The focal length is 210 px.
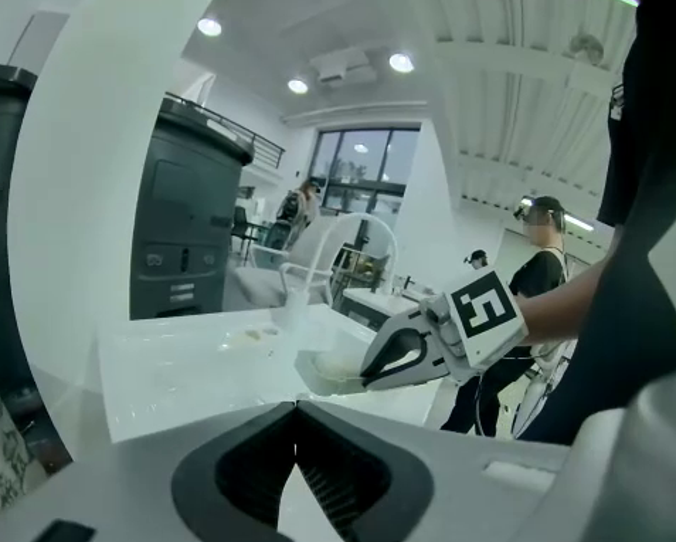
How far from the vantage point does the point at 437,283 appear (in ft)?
15.158

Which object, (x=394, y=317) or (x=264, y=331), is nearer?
(x=394, y=317)

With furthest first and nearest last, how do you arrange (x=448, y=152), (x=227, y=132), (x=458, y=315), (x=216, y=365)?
1. (x=448, y=152)
2. (x=227, y=132)
3. (x=216, y=365)
4. (x=458, y=315)

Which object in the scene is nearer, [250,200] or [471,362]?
[471,362]

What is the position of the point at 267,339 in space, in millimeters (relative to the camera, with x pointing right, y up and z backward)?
(-167, -166, -476)

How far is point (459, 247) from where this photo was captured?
175.36 inches

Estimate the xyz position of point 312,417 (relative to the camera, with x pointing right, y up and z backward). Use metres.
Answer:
(-0.009, -0.064, -0.080)

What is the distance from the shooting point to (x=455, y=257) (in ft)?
14.714

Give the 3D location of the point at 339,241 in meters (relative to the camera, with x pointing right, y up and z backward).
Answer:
(0.009, 0.158, -1.171)

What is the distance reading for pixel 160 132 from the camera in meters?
0.427

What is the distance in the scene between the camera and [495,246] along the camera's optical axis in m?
4.120

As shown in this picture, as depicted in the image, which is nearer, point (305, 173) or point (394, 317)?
point (394, 317)

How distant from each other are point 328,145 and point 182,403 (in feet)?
24.819

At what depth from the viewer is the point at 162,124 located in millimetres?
417

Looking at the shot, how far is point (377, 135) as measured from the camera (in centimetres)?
565.6

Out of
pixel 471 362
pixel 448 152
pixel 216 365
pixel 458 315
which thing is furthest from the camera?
pixel 448 152

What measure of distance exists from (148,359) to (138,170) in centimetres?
31.2

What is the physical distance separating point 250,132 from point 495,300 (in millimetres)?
7334

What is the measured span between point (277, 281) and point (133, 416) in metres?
0.961

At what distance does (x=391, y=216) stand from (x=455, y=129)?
125.99 inches

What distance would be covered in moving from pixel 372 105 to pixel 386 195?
2318 mm

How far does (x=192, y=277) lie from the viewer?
67.7 centimetres

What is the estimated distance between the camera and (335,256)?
114.3cm
